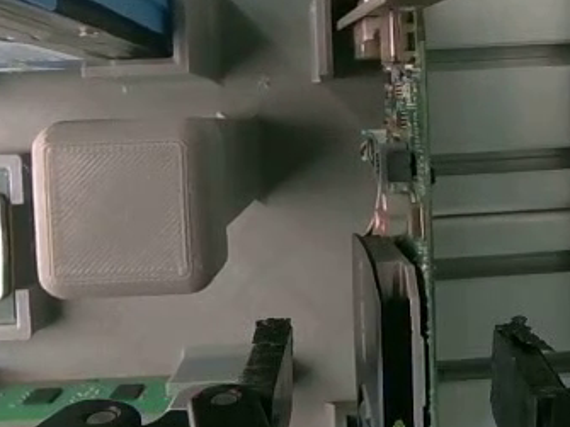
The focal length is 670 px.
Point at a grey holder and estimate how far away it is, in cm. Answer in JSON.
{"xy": [136, 198], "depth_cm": 10.6}
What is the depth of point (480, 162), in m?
0.26
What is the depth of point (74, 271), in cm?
10.6
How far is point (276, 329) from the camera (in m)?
0.15
